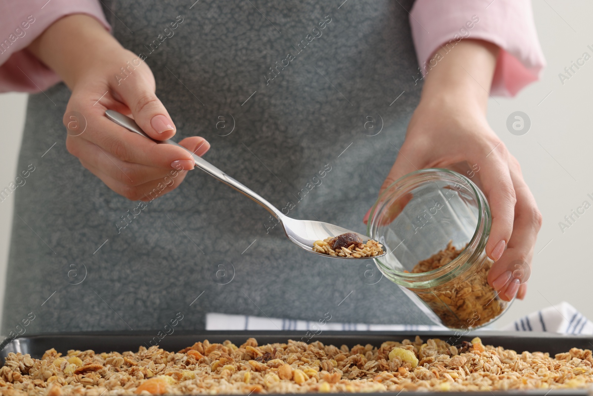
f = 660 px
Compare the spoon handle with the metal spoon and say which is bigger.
The metal spoon.
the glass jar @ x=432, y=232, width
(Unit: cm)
Approx. 7.2 cm.
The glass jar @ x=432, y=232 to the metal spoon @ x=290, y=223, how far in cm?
Approx. 8.7 cm.
